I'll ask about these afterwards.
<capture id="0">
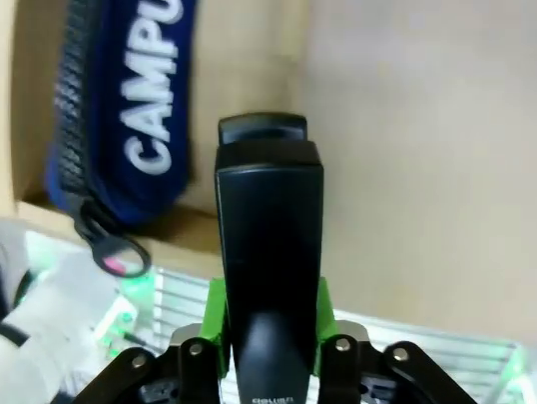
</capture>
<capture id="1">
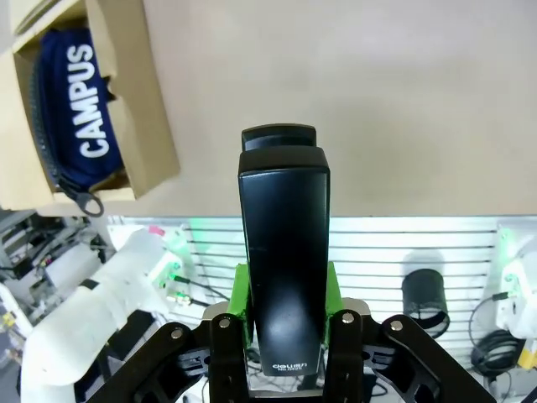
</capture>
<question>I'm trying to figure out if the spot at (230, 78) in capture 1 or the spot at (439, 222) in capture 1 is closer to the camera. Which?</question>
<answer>the spot at (230, 78) in capture 1</answer>
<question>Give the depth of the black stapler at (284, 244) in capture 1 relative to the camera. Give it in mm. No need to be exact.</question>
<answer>97 mm</answer>
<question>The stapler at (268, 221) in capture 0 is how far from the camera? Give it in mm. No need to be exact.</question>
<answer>94 mm</answer>
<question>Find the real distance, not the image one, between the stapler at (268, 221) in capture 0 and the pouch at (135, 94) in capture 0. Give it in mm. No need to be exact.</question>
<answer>168 mm</answer>
